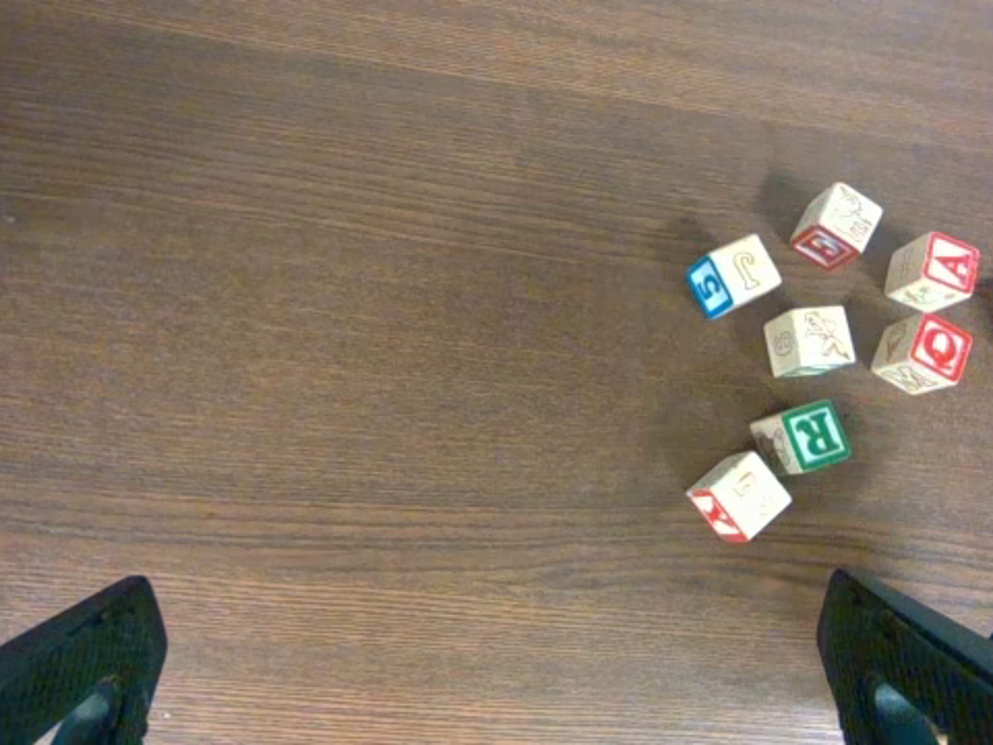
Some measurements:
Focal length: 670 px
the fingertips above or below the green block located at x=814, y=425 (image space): Below.
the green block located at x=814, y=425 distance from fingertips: 282 mm.
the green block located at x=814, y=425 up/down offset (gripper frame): 96 mm down.
